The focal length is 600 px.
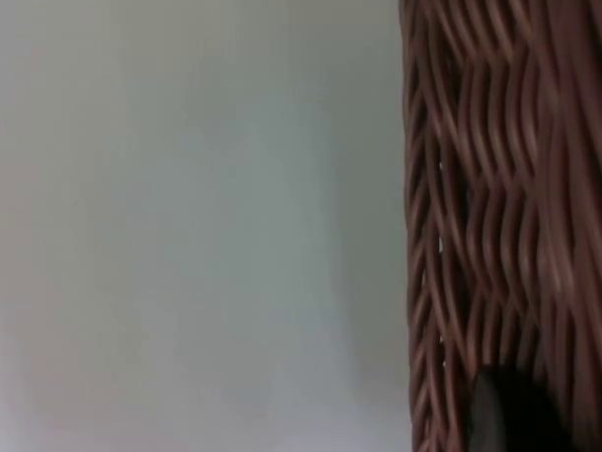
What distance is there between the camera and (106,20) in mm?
236

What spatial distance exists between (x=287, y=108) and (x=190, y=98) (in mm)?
43

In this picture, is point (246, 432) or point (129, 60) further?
point (246, 432)

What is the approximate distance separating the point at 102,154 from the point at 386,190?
13.1cm

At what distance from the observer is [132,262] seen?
24.3cm

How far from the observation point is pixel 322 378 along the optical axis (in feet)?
0.925

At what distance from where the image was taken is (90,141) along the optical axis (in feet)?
0.771

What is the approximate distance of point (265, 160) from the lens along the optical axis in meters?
0.266

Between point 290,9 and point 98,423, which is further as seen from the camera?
point 290,9

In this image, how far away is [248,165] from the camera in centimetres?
26.3

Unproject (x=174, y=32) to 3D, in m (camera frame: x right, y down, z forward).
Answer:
(-0.051, -0.078, 0.247)

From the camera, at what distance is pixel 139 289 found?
0.802 ft

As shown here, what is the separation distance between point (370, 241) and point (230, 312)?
0.076 meters

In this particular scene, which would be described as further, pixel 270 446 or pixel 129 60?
pixel 270 446

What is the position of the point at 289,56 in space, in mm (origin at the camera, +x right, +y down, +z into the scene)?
(-5, -74, 269)

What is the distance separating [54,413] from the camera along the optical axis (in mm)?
232

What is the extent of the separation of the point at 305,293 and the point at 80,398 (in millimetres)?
103

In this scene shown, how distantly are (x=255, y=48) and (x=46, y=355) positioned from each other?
15.0 cm

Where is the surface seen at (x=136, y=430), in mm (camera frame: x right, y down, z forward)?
(-66, 83, 246)

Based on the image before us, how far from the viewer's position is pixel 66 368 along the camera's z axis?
23.4 centimetres

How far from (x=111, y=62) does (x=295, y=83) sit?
0.078 metres
